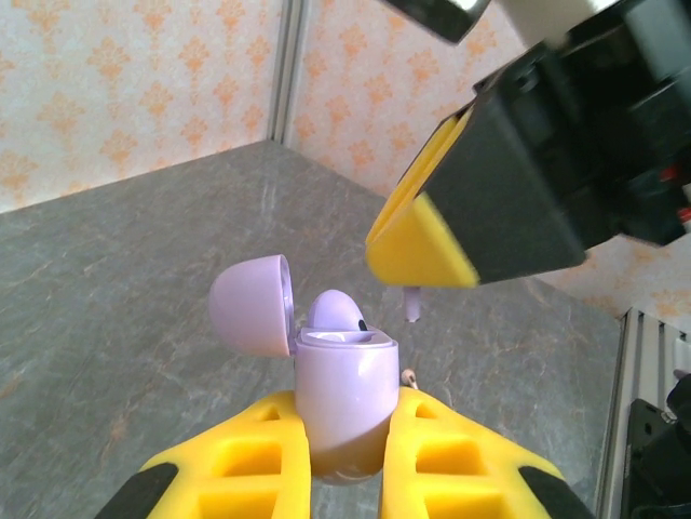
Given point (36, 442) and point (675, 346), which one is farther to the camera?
point (675, 346)

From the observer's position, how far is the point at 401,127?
75.6 cm

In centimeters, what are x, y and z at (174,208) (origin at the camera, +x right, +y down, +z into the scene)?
(-23.7, -7.5, 60.4)

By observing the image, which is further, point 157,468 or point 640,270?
point 640,270

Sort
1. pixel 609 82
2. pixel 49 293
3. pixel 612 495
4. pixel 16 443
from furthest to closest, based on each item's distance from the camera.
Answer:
1. pixel 49 293
2. pixel 612 495
3. pixel 16 443
4. pixel 609 82

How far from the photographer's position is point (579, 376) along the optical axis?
0.511 meters

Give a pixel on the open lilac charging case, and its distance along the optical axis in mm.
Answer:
[346, 389], 74 mm

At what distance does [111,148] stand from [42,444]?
0.445m

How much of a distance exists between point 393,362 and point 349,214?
2.049ft

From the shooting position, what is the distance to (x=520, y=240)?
13.1cm

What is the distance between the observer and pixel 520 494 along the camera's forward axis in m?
0.055

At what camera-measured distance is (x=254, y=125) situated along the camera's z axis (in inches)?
33.64

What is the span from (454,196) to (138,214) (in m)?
0.543

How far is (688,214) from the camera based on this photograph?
0.120 meters

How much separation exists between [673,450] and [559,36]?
1.383 feet

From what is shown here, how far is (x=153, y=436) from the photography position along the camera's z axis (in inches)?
13.60

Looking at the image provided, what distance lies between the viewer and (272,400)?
0.269ft

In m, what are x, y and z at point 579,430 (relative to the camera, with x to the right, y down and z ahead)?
(0.253, 0.180, 0.446)
